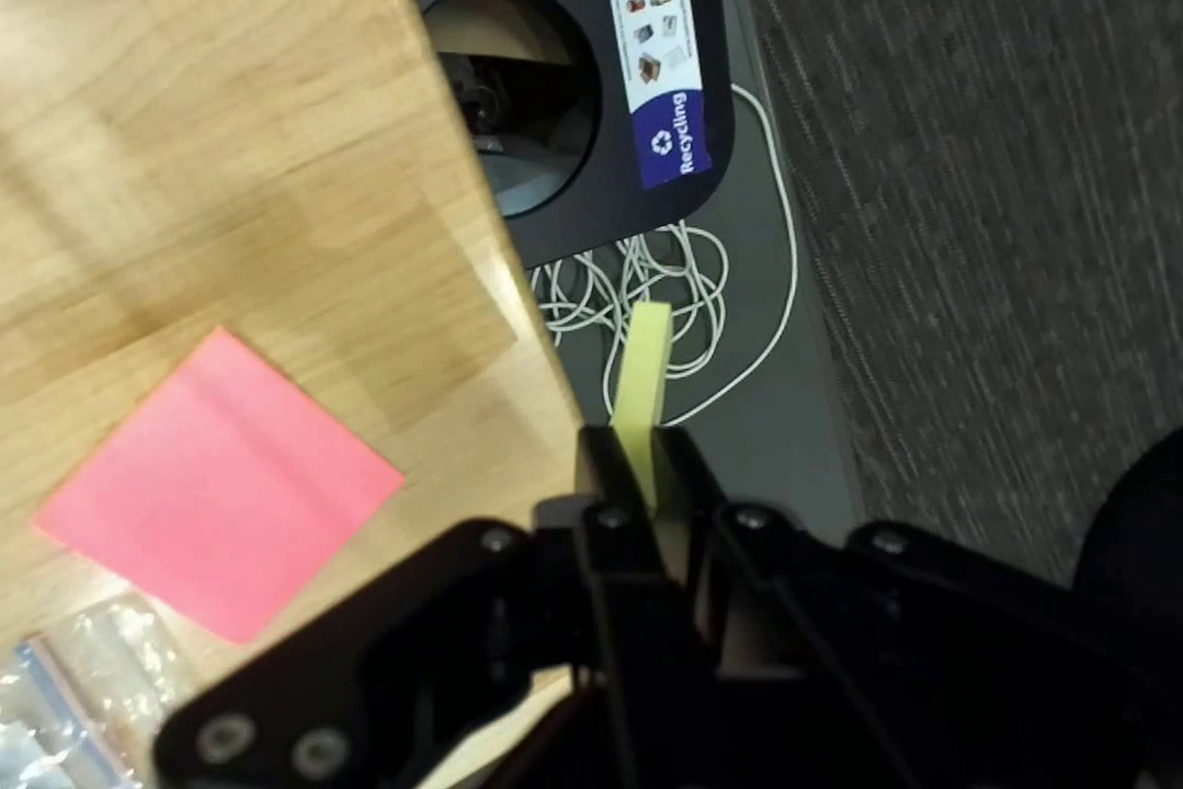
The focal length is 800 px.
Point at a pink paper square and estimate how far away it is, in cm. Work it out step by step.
Position in the image: (218, 487)
Endpoints: (135, 585), (312, 400)
Span in the image = sqrt((312 - 135)^2 + (585 - 400)^2) = 256 px
True span: about 7.8 cm
Distance from the camera = focal length * true span / span in the image = 800 * 7.8 / 256 = 24.4 cm
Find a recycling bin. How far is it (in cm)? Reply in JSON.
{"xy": [591, 226], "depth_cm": 76.0}
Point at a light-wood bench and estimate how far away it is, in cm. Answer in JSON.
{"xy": [317, 142], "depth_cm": 22.4}
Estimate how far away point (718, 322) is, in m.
1.458
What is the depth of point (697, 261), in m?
1.414
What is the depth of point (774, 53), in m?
1.338
